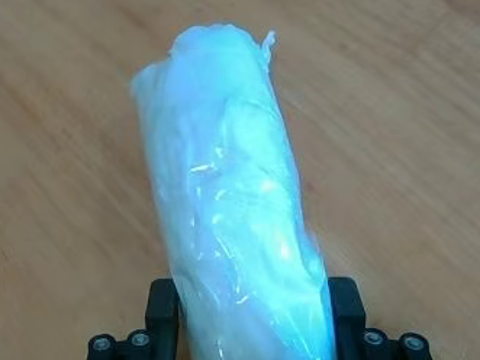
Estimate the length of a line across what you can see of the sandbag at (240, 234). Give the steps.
Actual size ≈ 4.1 cm
Endpoints: (166, 250), (304, 221)
Size in pixels = √((304 - 166)² + (250 - 221)²) = 141 px
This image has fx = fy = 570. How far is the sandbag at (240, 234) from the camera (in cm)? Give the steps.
Depth = focal length · actual size / size in pixels = 570 · 4.1 / 141 = 16.6 cm
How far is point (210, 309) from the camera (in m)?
0.154
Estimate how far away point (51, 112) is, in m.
0.238
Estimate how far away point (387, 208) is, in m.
0.195
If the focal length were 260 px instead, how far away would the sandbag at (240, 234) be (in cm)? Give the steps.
Depth = focal length · actual size / size in pixels = 260 · 4.1 / 141 = 7.6 cm
